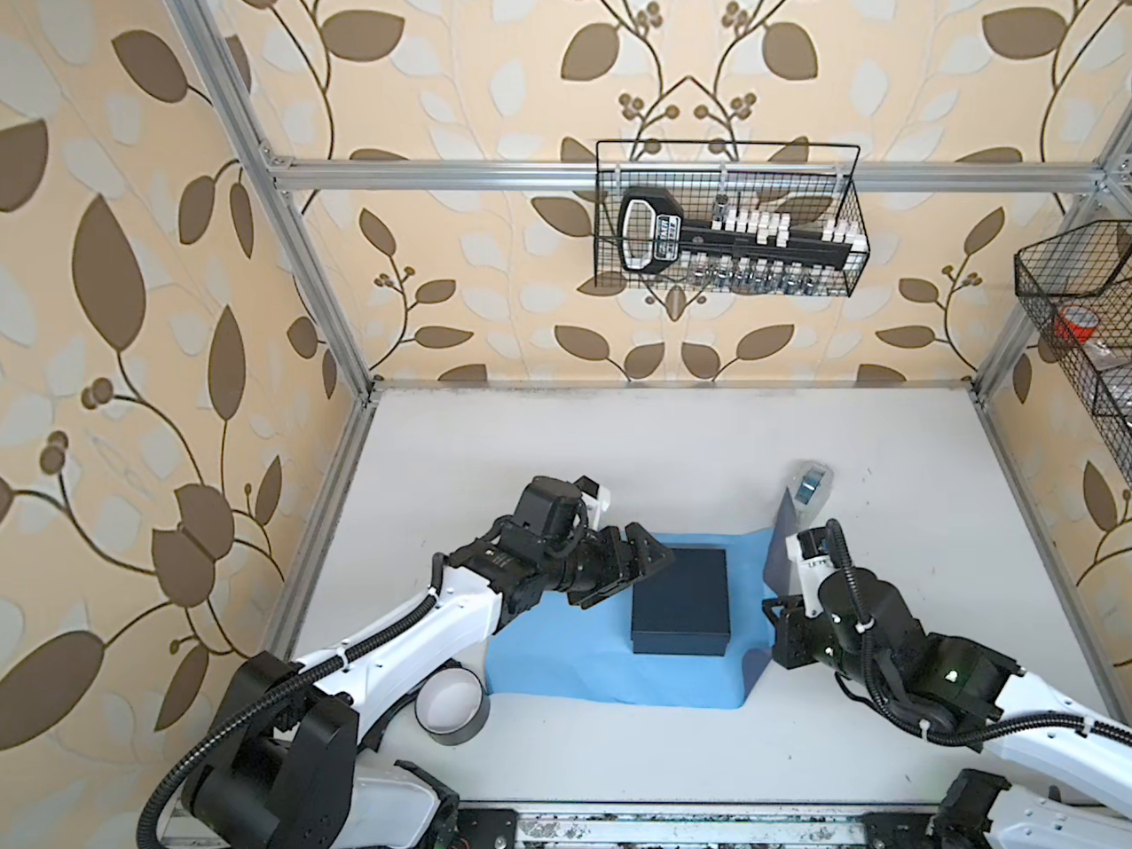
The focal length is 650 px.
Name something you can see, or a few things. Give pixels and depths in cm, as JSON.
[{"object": "black socket set rail", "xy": [767, 246], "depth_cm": 83.0}]
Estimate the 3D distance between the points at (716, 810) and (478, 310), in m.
0.848
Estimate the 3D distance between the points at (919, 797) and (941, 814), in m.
0.132
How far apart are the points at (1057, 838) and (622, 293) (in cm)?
89.9
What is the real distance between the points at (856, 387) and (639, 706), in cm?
73.6
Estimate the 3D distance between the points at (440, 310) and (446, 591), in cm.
69.1
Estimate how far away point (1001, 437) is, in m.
1.209
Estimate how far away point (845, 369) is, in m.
1.237
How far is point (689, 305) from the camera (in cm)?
112.8
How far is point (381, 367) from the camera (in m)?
1.245
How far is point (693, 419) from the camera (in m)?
1.232
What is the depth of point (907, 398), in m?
1.219
